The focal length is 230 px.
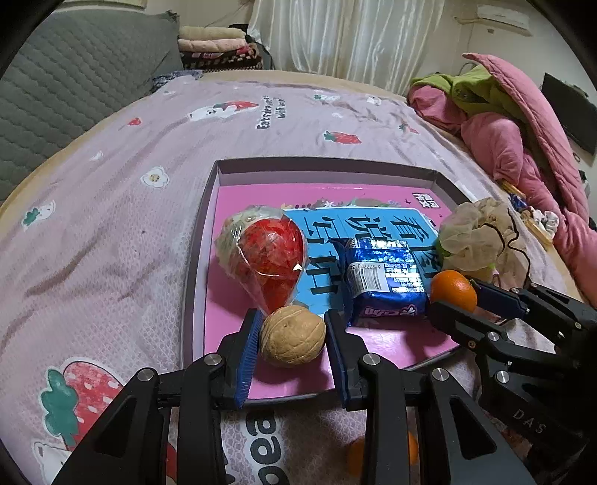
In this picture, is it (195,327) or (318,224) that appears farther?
(318,224)

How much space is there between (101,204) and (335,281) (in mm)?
258

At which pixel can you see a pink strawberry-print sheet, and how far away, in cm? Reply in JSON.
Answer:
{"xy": [111, 223], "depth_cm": 17.4}

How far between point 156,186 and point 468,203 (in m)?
0.328

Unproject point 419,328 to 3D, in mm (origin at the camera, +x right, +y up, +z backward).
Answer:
(89, -52, -141)

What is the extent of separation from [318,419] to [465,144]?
91.1cm

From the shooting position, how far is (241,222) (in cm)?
12.8

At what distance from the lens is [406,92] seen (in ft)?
7.000

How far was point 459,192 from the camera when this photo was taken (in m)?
0.243

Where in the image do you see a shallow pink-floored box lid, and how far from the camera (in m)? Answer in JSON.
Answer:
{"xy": [373, 175], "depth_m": 0.264}

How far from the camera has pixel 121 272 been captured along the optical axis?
15.3 cm

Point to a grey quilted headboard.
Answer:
(75, 86)

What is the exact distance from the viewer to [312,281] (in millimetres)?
164

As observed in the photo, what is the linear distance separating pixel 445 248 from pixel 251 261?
0.538 ft

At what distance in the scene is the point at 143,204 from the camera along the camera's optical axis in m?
0.196

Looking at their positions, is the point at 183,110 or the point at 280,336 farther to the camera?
the point at 183,110

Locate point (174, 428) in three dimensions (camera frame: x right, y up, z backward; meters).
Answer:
(-0.064, -0.092, -0.085)

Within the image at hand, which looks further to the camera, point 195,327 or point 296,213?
point 296,213

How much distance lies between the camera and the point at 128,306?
0.454 ft

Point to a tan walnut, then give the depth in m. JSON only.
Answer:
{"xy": [292, 334], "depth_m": 0.098}

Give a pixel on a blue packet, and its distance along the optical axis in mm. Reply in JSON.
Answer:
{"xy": [384, 281], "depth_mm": 136}

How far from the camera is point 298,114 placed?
42.8 centimetres
